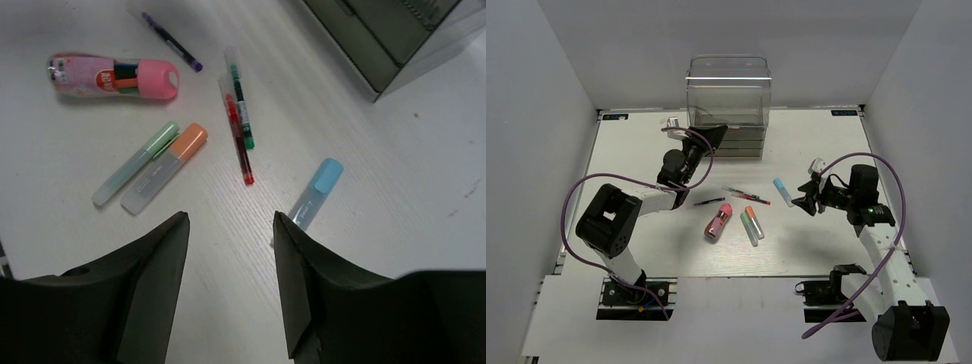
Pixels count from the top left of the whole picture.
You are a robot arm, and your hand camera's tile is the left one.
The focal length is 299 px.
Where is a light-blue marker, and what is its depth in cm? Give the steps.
Pixel: (315, 190)
Edges: (306, 186), (326, 198)
Apparent size = √((326 − 306)² + (198 − 186)²) = 23 px
True size ≈ 2.4 cm
Distance = focal length × true size ÷ apparent size = 299 × 2.4 ÷ 23 = 31.2 cm
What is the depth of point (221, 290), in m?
0.294
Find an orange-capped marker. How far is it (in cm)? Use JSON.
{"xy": [163, 169], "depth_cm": 31.5}
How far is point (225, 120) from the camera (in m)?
0.351
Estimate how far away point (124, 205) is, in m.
0.308
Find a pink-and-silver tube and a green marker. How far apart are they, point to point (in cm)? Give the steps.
Pink-and-silver tube: at (115, 76), depth ≈ 31.8 cm
Green marker: at (137, 162), depth ≈ 31.6 cm
Gap across the image ≈ 9.7 cm
Depth gap = 31.8 − 31.6 = 0.2 cm
Distance = √(gap across the image² + depth gap²) = √(9.7² + 0.2²) = 9.7 cm
